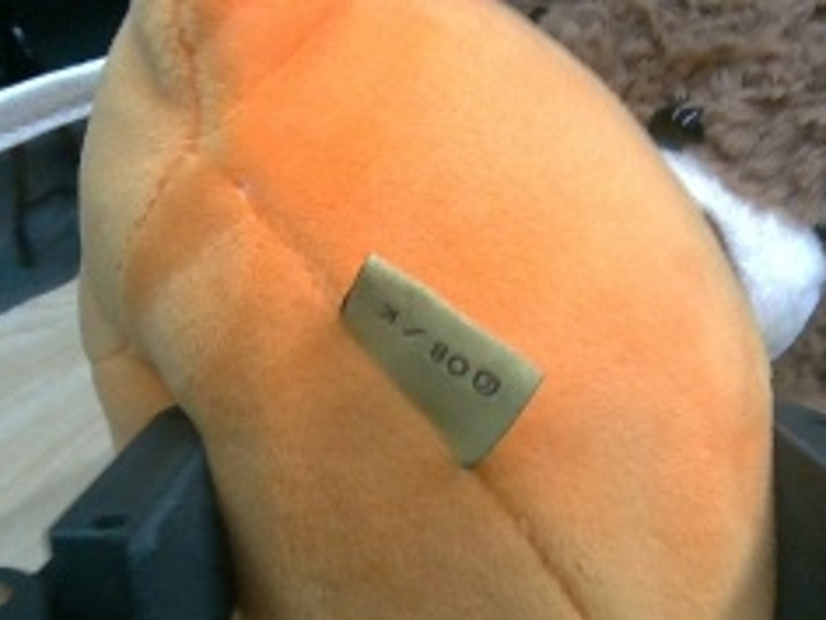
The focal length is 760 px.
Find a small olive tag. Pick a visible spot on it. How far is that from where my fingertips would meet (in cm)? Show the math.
Where the fingertips would meet: at (484, 471), depth ≈ 11.4 cm
Small olive tag: at (460, 373), depth ≈ 7.7 cm
Forward = object depth − fingertip depth = 7.7 − 11.4 = -3.7 cm
Right of the fingertips ≈ -0.6 cm
Down from the fingertips ≈ -1.2 cm
Distance = √(forward² + right² + down²) = √((-3.7)² + (-0.6)² + (-1.2)²) = 3.9 cm
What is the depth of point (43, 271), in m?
1.406
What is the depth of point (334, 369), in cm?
8.0
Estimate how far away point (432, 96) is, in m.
0.081
